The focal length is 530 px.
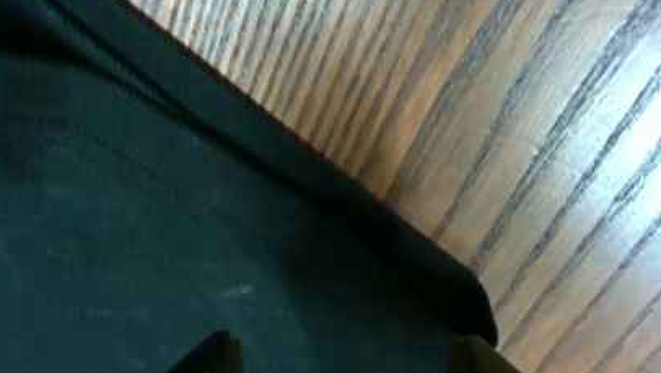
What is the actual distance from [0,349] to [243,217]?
0.295 feet

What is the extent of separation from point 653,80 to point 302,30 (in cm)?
6.7

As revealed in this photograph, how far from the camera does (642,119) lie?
0.100 m

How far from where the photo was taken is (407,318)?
0.128m

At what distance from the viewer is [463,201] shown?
114mm

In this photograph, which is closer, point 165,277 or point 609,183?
point 609,183

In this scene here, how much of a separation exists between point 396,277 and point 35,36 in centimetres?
9.2

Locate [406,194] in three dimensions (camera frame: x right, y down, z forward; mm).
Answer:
(17, 2, 115)

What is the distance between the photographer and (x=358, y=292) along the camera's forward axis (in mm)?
126

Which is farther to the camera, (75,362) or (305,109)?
(75,362)

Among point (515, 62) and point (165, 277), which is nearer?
point (515, 62)

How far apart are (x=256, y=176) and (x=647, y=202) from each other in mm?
83

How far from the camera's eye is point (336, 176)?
115 mm

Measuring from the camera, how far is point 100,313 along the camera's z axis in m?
0.141

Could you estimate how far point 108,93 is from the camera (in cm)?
11.0

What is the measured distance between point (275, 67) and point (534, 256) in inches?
2.78

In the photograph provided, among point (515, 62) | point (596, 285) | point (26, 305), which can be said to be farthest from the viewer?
point (26, 305)

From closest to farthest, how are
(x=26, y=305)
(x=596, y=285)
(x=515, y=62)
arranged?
1. (x=515, y=62)
2. (x=596, y=285)
3. (x=26, y=305)

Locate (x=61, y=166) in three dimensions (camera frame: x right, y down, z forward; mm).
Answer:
(-60, -4, 119)

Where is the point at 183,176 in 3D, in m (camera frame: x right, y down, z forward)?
(-0.033, -0.002, 0.118)

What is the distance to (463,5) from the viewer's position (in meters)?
0.094

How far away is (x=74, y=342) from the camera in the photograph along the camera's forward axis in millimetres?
148
